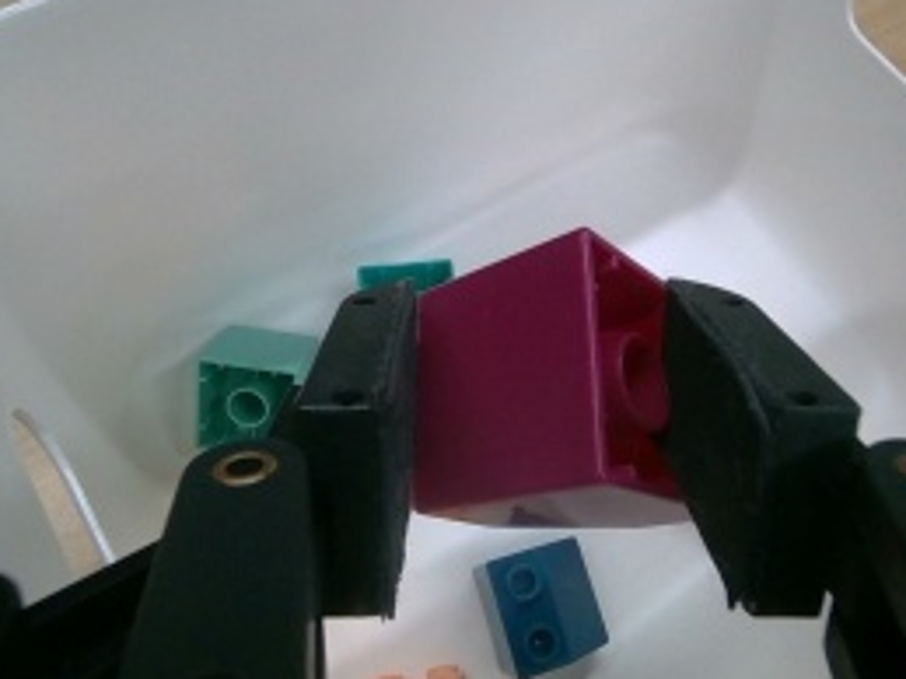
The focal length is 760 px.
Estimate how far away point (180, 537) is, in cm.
6.1
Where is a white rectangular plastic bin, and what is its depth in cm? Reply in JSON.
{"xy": [411, 71], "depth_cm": 21.3}
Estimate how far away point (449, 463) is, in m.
0.101
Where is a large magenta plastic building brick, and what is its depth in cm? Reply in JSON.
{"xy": [540, 327], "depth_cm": 9.7}
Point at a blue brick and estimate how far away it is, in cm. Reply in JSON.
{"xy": [540, 603], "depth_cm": 21.3}
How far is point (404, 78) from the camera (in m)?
0.213
